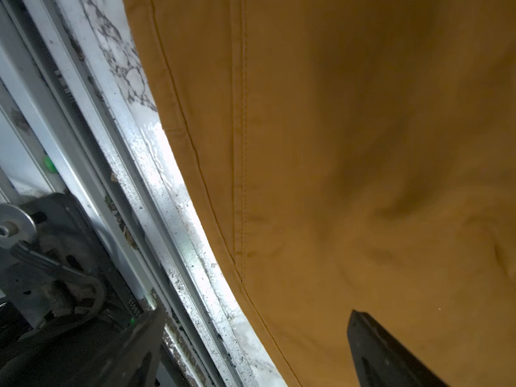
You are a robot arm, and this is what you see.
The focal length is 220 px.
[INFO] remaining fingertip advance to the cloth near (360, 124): 0.06 m.
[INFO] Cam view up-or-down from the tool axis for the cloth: Up.
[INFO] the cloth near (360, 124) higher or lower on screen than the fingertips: Higher.
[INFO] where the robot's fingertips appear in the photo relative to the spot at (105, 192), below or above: Below.
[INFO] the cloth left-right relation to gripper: Right.
